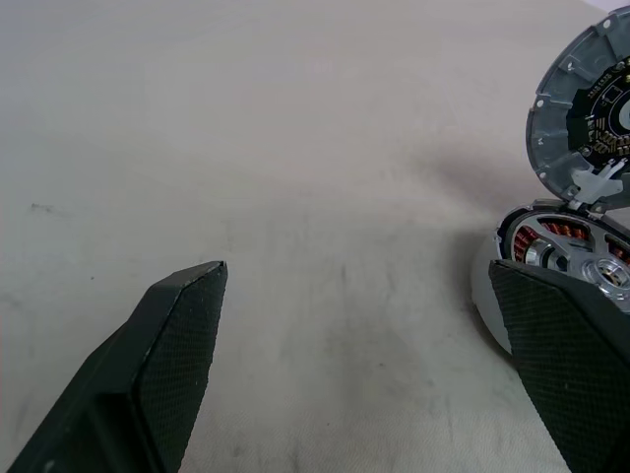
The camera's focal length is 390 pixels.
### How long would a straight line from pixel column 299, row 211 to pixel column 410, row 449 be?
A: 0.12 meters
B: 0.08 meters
A

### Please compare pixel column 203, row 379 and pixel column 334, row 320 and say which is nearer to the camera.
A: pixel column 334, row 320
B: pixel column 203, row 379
B

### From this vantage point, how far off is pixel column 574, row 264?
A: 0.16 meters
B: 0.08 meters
A

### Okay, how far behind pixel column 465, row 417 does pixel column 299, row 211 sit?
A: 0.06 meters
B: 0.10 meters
A

